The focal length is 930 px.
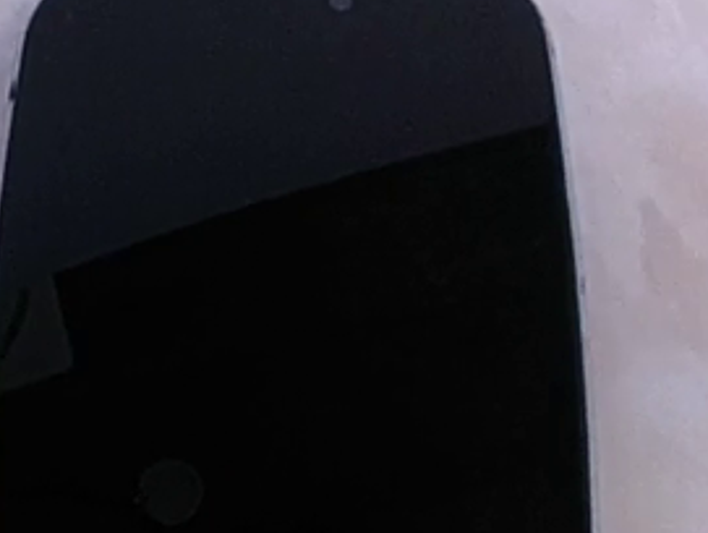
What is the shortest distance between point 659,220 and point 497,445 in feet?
0.143

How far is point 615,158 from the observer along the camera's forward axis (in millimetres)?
127

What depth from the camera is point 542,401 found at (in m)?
0.103

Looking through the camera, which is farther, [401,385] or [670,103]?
[670,103]

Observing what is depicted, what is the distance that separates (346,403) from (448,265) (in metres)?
0.021

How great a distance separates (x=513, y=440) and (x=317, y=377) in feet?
0.076

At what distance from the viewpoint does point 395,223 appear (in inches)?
4.35

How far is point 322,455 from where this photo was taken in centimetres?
10.0

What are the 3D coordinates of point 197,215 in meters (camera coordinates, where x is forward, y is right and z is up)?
(0.110, -0.019, 0.006)

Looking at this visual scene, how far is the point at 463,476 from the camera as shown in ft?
0.327

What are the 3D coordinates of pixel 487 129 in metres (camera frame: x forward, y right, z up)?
(0.117, 0.017, 0.018)

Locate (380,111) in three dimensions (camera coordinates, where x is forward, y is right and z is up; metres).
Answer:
(0.117, 0.003, 0.020)

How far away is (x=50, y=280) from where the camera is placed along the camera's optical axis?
0.347 ft

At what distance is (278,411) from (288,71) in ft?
0.146

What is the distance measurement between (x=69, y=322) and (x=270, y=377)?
0.97 inches

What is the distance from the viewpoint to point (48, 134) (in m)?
0.113

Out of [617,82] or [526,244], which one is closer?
[526,244]

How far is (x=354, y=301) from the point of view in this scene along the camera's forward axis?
10.7 centimetres

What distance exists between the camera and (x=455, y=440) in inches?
3.99

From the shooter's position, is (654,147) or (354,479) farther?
(654,147)

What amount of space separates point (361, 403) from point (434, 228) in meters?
0.023
